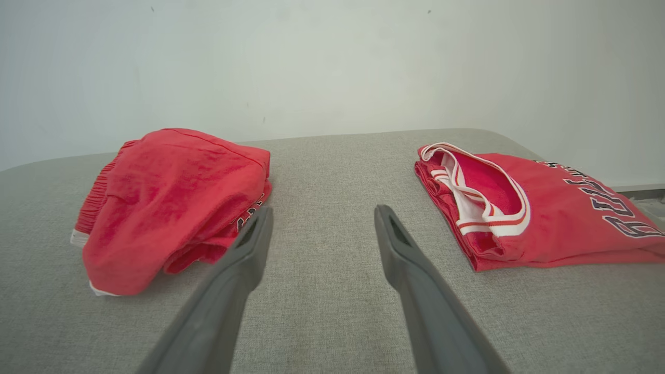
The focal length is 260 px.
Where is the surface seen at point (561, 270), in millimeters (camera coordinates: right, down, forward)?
(193, 54, 209)

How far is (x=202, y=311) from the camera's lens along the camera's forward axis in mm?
63

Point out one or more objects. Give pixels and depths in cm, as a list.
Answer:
- shorts [171, 202]: 20.8 cm

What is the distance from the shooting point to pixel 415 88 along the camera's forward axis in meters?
0.60

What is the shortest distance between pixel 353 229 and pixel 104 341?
0.715 feet

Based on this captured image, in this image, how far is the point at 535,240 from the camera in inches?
7.88

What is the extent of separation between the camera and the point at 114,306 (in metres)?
0.20

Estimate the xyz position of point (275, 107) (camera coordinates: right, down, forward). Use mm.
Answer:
(-143, -240, 615)

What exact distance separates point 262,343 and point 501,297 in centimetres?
18.3

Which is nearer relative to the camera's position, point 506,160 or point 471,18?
point 506,160

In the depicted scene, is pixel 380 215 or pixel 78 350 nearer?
pixel 380 215

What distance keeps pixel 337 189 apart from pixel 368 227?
72 millimetres

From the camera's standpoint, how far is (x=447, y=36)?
1.794 feet

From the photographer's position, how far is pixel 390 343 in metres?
0.17

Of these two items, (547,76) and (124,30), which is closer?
(124,30)

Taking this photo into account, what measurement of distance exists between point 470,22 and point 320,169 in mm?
502

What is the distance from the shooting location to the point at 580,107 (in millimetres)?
640

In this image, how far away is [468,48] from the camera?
0.56 meters
